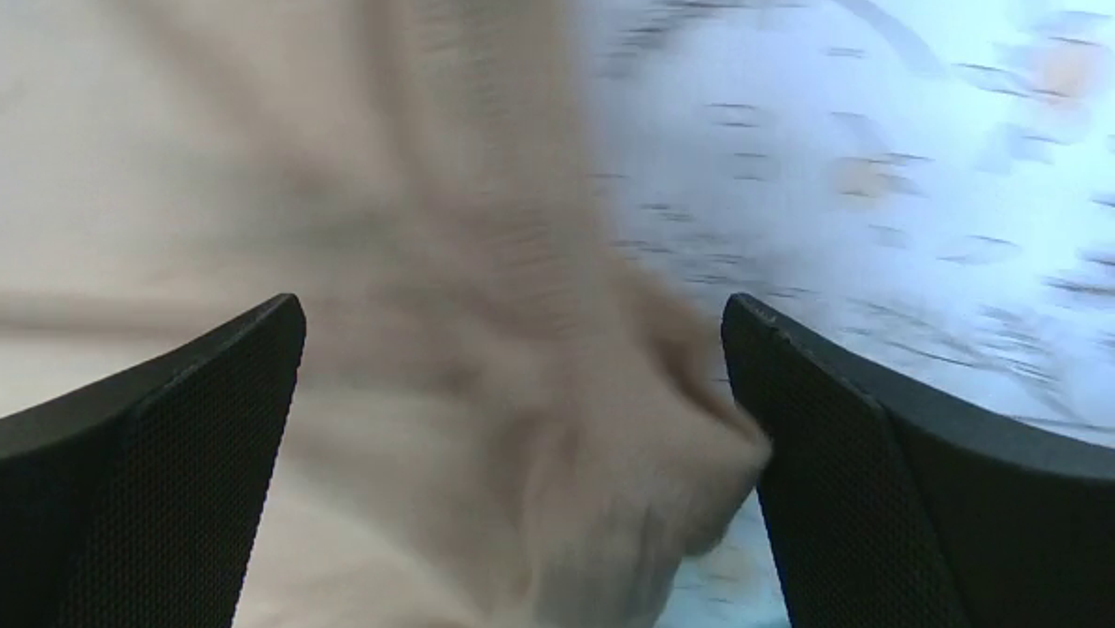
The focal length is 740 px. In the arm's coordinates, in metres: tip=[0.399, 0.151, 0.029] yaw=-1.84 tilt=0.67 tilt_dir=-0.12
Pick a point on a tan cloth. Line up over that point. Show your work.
Tan cloth: at (249, 36)
Where the gripper would land: (516, 297)
Error right in the picture: about -0.057 m
Error up in the picture: about 0.055 m
Picture right, in the arm's axes = (cos(yaw), sin(yaw)) = (cos(-1.84), sin(-1.84)) = (-0.266, -0.964)
Picture up, in the arm's axes = (-sin(yaw), cos(yaw)) = (0.964, -0.266)
Move = error right * picture right + error up * picture up = -0.057 * (-0.266, -0.964) + 0.055 * (0.964, -0.266) = (0.068, 0.040) m
New position = tip + move = (0.399, 0.151) + (0.068, 0.040) = (0.467, 0.191) m
Distance to move = sqrt(0.068^2 + 0.040^2) = 0.079 m
Already lined up (within 0.02 m)? 0.079 >= 0.02, so no
